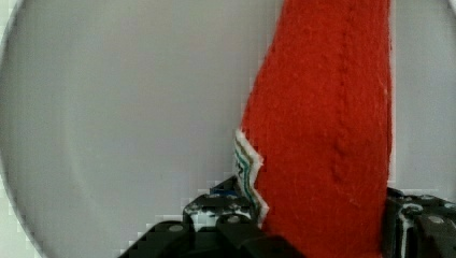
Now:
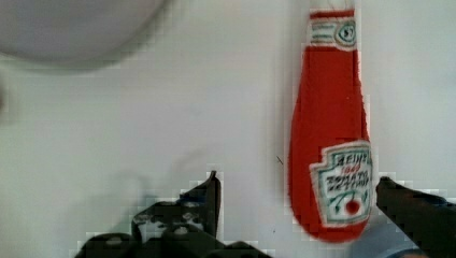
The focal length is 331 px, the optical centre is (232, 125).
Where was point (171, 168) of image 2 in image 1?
out of view
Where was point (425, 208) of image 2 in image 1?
on the gripper
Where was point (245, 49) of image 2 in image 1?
out of view
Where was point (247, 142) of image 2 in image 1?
out of view
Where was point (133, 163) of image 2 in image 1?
out of view
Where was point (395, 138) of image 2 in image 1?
out of view
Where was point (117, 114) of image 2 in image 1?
out of view
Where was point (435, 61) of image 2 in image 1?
out of view
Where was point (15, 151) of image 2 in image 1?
out of view
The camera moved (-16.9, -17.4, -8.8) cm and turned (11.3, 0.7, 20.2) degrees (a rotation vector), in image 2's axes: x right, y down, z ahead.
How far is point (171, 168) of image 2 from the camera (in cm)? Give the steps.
Same point in image 1: out of view, so can't triangulate
Estimated depth ≈ 26.2 cm
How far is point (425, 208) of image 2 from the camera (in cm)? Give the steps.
Same point in image 1: it moves with the camera, so can't triangulate
Estimated depth ≈ 13.9 cm
